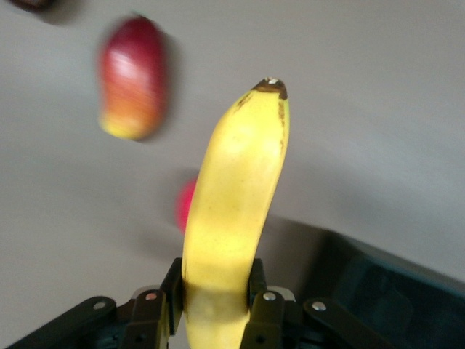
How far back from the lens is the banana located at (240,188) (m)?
0.115 m.
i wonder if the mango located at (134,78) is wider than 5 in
No.
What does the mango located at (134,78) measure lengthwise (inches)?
4.6 in.
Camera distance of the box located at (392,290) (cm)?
35.6 cm.
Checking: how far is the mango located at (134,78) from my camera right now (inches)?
10.4 in.
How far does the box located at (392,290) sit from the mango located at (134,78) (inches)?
15.4 in.
